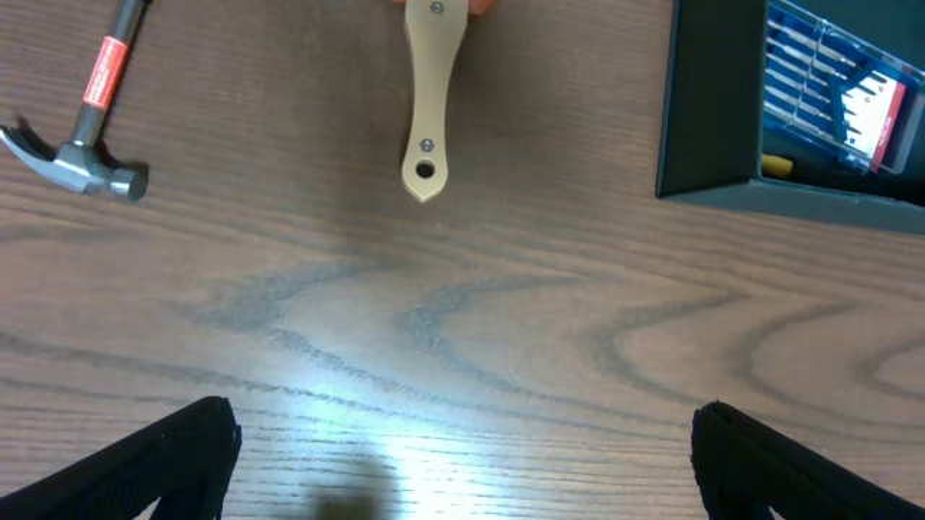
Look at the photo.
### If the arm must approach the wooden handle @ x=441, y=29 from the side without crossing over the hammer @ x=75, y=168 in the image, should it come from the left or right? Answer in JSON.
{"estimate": "right"}

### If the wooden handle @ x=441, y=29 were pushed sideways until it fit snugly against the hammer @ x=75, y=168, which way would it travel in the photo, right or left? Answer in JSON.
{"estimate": "left"}

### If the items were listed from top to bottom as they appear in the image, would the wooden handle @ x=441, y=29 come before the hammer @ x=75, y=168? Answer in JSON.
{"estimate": "yes"}

